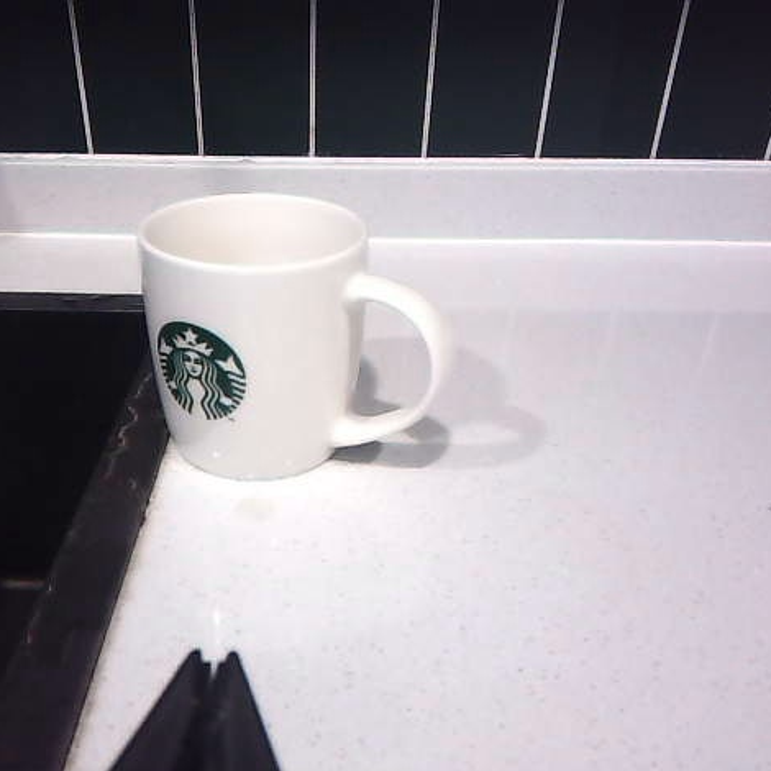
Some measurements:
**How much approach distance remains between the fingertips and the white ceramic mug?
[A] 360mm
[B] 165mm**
B

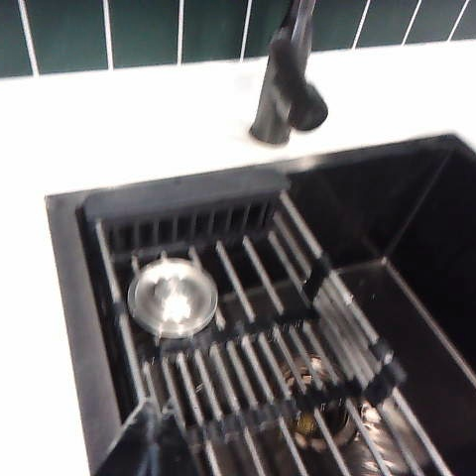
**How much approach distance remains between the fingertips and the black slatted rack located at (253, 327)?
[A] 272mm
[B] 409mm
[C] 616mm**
A

